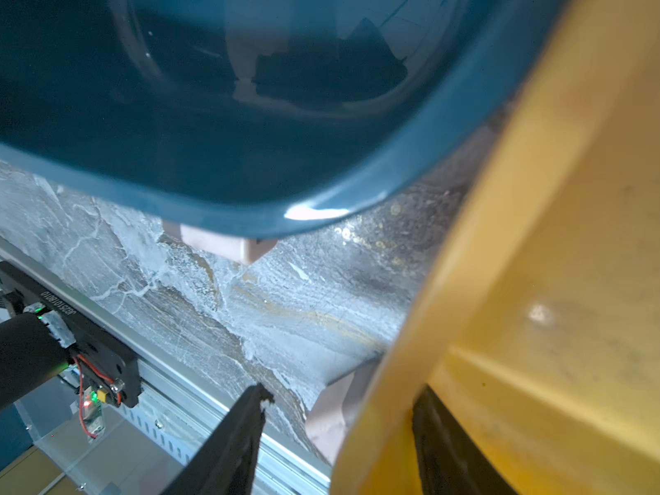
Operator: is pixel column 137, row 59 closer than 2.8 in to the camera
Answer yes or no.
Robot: no
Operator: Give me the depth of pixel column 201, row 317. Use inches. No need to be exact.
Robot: 7 in
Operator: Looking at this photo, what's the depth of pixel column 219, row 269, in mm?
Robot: 156 mm
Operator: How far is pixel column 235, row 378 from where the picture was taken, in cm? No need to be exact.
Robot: 19 cm
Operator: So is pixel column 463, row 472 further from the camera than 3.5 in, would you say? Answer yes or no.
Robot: no
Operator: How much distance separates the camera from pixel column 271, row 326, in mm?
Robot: 155 mm
